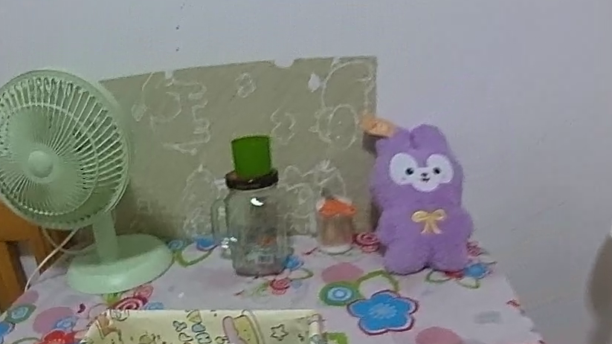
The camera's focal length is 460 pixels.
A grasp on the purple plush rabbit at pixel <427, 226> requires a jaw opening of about 119 mm.
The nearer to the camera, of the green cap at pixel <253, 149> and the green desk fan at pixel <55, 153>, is the green desk fan.
